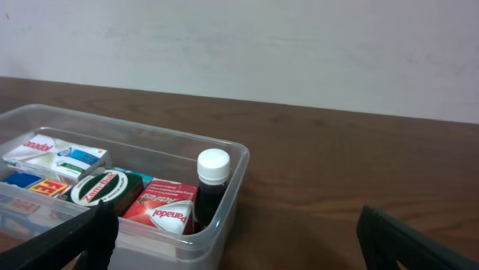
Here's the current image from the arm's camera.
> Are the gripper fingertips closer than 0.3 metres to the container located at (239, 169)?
Yes
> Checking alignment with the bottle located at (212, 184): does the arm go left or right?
Left
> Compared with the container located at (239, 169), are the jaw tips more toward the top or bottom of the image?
Bottom
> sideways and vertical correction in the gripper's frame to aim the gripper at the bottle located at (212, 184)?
Left by 2 centimetres, down by 6 centimetres
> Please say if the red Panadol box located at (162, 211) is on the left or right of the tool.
Left
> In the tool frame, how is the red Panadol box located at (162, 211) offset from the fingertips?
Left by 8 centimetres, down by 11 centimetres, forward by 13 centimetres
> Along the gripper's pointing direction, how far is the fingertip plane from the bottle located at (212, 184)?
10 centimetres
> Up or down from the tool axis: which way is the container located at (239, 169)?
Down
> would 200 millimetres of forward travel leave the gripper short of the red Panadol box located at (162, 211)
No
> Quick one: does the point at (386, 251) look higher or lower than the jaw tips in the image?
Lower
